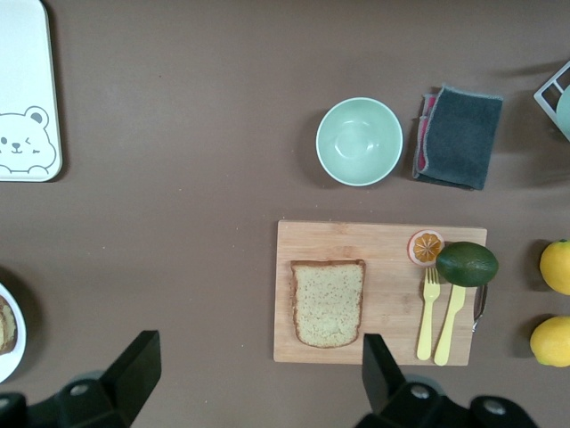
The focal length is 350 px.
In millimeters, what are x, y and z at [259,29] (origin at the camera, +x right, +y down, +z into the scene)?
(-40, -270, 499)

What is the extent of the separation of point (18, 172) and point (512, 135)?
2.506 feet

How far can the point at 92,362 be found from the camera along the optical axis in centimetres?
58.4

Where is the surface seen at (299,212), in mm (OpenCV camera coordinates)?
(20, -4, 543)

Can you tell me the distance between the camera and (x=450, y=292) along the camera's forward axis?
0.550 metres

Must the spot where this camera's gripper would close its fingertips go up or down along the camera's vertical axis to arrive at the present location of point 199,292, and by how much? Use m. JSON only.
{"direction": "down", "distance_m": 0.065}

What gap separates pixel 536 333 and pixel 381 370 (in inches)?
23.37

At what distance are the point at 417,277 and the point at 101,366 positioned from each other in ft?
1.803

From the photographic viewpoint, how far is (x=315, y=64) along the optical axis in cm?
50.7

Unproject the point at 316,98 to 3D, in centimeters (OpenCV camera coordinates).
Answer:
(4.4, -17.5, 51.5)

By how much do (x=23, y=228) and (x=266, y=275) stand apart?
395 mm

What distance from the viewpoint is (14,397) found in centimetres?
10.8

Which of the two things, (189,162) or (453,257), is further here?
(189,162)

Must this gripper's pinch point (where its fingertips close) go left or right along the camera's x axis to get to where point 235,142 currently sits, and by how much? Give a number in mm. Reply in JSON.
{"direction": "left", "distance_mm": 68}

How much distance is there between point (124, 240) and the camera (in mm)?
549

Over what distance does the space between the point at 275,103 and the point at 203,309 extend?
349mm

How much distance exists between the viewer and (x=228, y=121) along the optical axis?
0.520 m

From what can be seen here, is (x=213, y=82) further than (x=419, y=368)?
No

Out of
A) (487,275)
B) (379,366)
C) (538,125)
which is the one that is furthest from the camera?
(538,125)

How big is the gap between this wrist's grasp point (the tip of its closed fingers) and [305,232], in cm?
37.4

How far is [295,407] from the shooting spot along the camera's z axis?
599 mm

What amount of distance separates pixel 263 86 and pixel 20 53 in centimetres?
35.6

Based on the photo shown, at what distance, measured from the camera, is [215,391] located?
594 mm

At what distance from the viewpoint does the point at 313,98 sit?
1.689 feet

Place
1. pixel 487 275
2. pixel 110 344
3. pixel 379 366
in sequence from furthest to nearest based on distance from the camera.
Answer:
pixel 110 344 → pixel 487 275 → pixel 379 366

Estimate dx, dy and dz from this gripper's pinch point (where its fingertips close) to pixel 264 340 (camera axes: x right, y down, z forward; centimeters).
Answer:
(-2.7, 14.9, 41.4)
